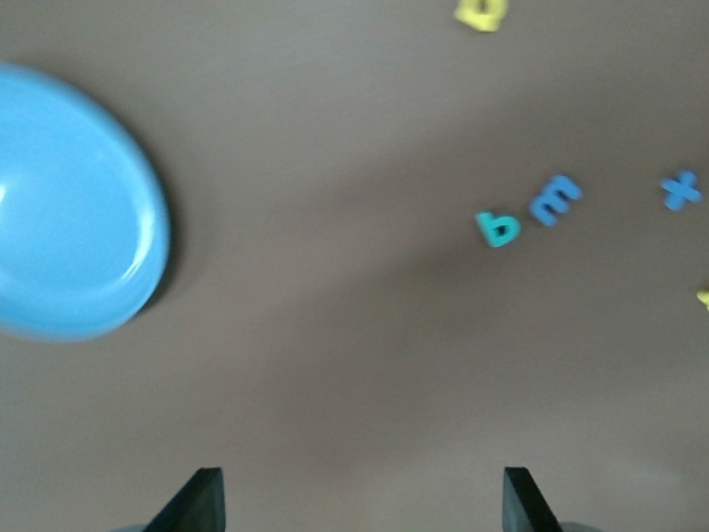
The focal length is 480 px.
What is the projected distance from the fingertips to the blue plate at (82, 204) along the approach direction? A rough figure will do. 0.21 metres
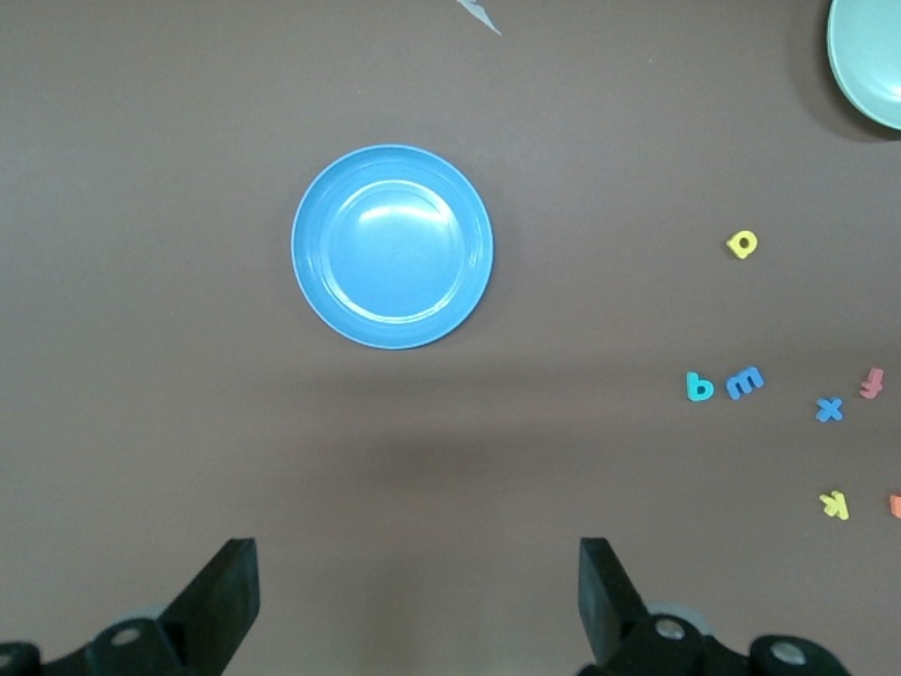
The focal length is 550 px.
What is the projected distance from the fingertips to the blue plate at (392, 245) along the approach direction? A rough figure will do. 0.40 metres
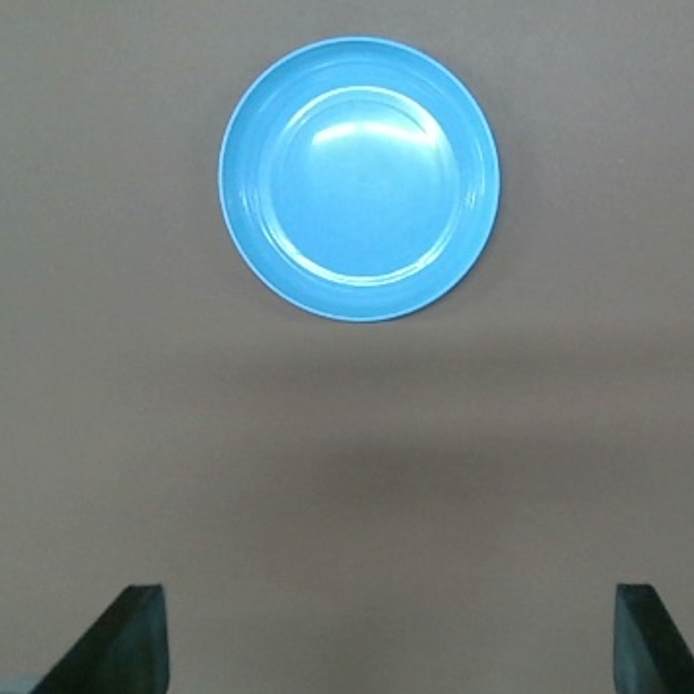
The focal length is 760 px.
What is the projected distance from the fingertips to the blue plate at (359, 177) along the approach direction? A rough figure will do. 0.40 metres
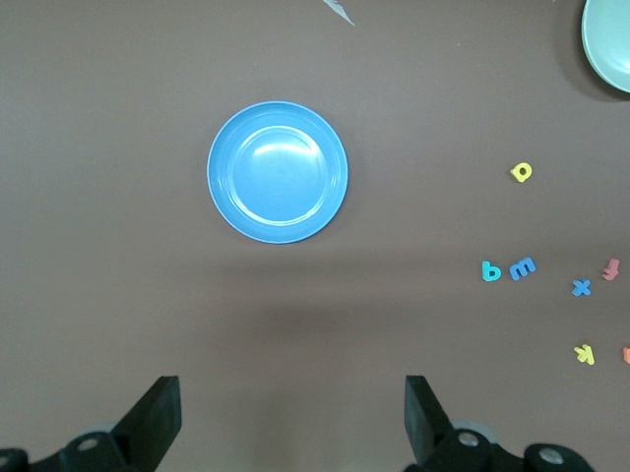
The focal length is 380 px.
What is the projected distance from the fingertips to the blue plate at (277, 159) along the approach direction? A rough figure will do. 0.40 metres
